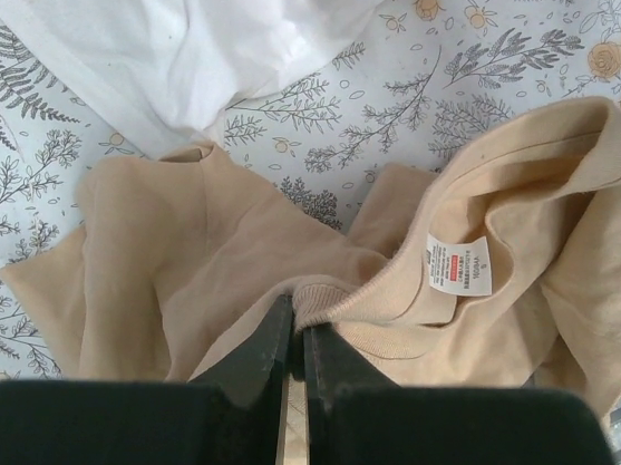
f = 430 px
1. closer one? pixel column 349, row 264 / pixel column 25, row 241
Pixel column 349, row 264.
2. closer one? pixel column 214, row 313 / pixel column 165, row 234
Pixel column 214, row 313.
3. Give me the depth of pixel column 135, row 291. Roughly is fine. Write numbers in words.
Twenty-four centimetres.
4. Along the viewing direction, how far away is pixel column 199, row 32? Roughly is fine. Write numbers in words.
Twenty-five centimetres.
